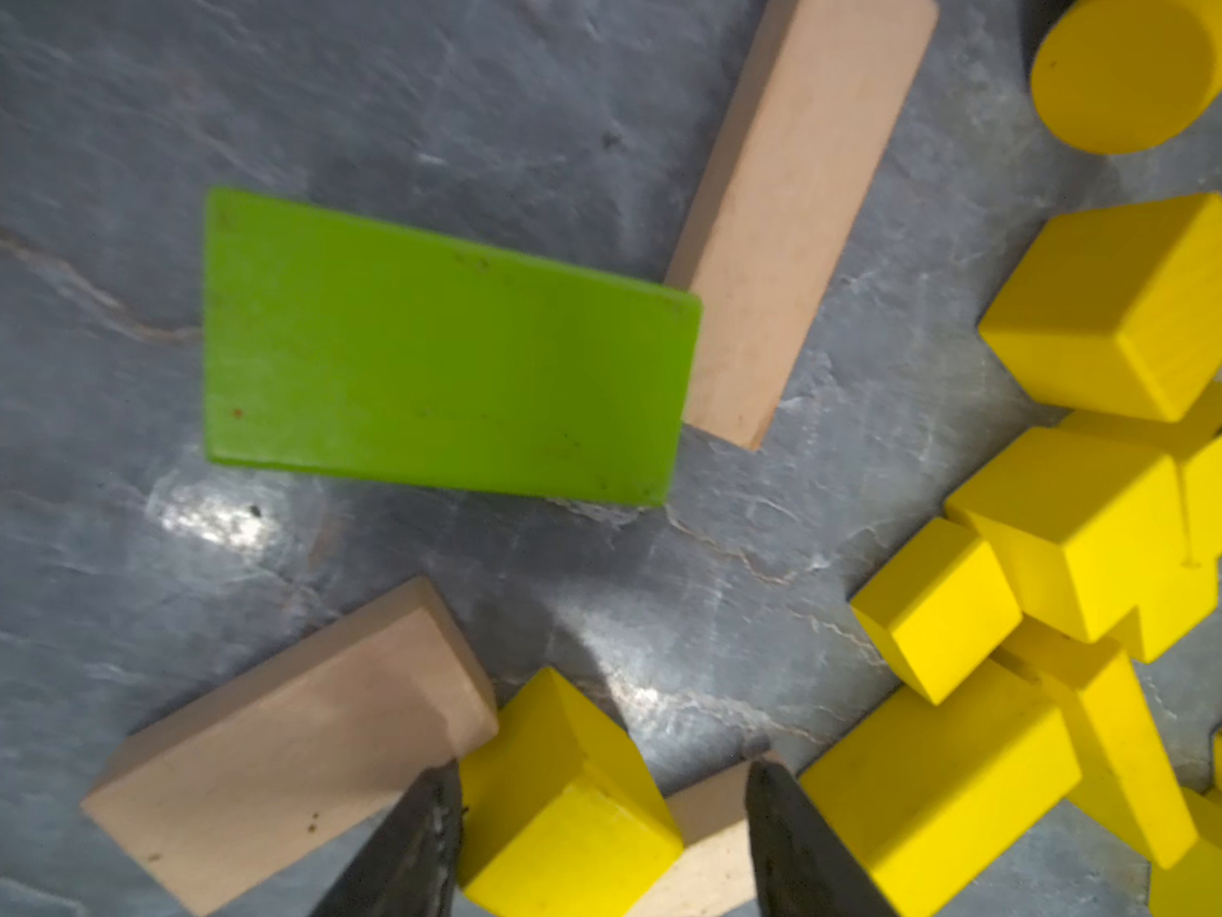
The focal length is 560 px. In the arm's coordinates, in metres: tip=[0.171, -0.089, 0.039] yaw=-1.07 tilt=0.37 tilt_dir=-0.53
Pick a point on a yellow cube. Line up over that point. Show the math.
Yellow cube: pixel (562, 819)
Spot straight below the gripper: (590, 798)
Gap right in the image ≈ -0.005 m
Gap up in the image ≈ 0.001 m
Image right, in the arm's axes = (cos(yaw), sin(yaw)) = (cos(-1.07), sin(-1.07)) = (0.480, -0.877)
Image up, in the arm's axes = (-sin(yaw), cos(yaw)) = (0.877, 0.480)
Move = gap right * image right + gap up * image up = -0.005 * (0.480, -0.877) + 0.001 * (0.877, 0.480) = (-0.002, 0.005) m
New position = tip + move = (0.171, -0.089) + (-0.002, 0.005) = (0.169, -0.084) m
Distance to move = sqrt((-0.002)^2 + 0.005^2) = 0.005 m
Already lined up (within 0.02 m)? 0.005 < 0.02, so yes
